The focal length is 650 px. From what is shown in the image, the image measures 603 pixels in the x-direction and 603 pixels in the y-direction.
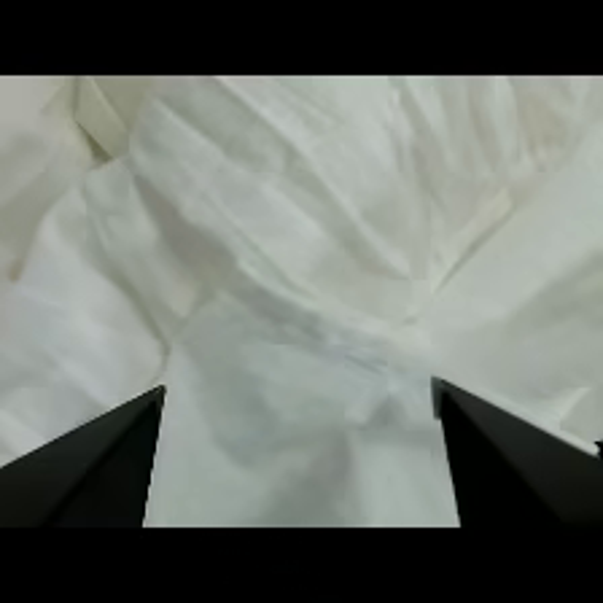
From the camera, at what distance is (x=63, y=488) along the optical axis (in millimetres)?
81

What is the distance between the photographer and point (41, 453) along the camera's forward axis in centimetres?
9.0

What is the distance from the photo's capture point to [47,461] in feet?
0.289
